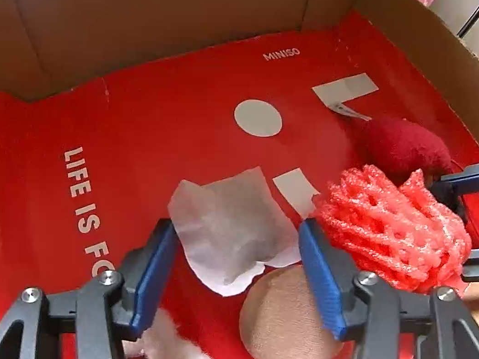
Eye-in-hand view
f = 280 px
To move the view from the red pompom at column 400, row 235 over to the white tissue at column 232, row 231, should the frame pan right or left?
Left.

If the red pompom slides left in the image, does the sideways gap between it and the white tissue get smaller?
Yes.

